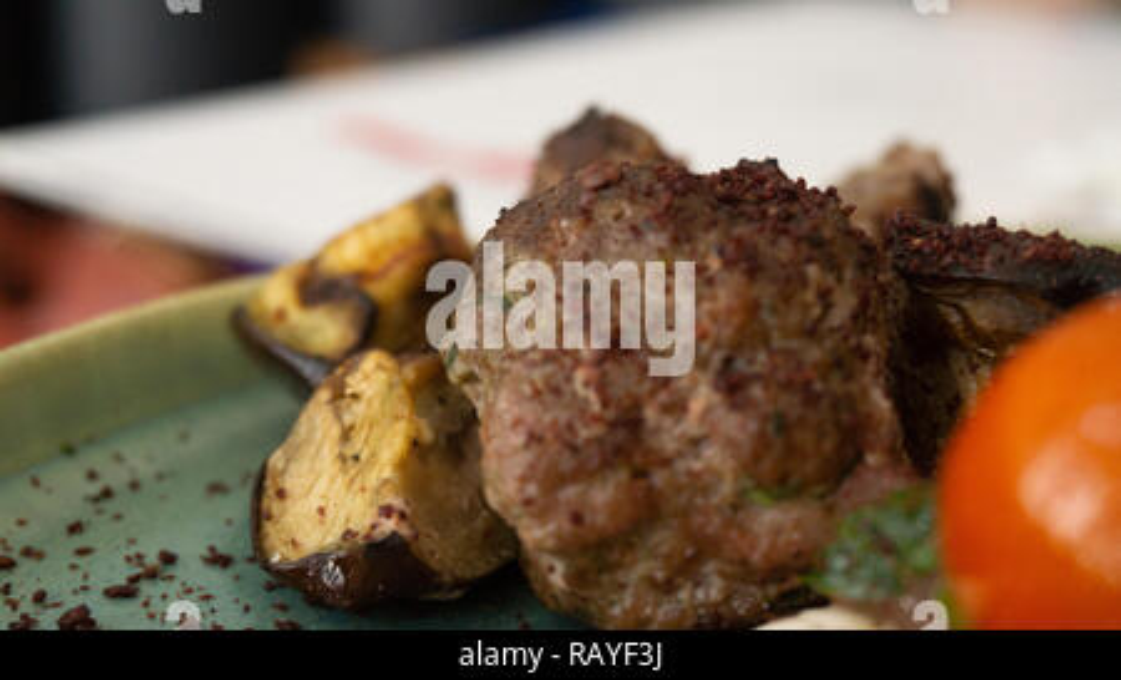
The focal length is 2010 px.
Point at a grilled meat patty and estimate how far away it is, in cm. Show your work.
Location: (706, 432)
Opposite edges: (606, 626), (780, 173)
Span in pixels = sqrt((780 - 606)^2 + (626 - 173)^2) = 485 px
Actual span: about 6.2 cm
Depth = focal length * actual span / span in pixels = 2010 * 6.2 / 485 = 25.7 cm
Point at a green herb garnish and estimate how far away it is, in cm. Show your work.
Location: (883, 549)
Opposite edges: (823, 594), (932, 511)
Span in pixels = sqrt((932 - 823)^2 + (594 - 511)^2) = 137 px
Actual span: about 1.7 cm
Depth = focal length * actual span / span in pixels = 2010 * 1.7 / 137 = 24.9 cm
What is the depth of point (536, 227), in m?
0.268
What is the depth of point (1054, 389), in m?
0.227
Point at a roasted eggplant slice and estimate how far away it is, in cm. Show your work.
Location: (379, 489)
Opposite edges: (342, 606), (424, 354)
Span in pixels = sqrt((424 - 342)^2 + (606 - 354)^2) = 265 px
Actual span: about 3.8 cm
Depth = focal length * actual span / span in pixels = 2010 * 3.8 / 265 = 28.8 cm
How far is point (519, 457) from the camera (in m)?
0.253
